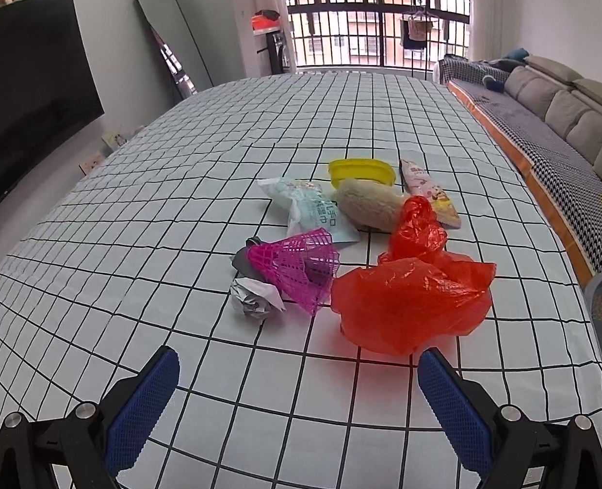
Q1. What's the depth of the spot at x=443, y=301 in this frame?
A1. 12.4 centimetres

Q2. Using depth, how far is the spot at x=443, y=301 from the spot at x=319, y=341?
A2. 11.1 centimetres

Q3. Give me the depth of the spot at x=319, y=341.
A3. 21.1 centimetres

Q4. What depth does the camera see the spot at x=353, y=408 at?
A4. 17.1 centimetres

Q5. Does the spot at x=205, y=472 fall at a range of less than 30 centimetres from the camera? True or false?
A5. True

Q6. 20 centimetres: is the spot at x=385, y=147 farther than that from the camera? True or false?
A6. True

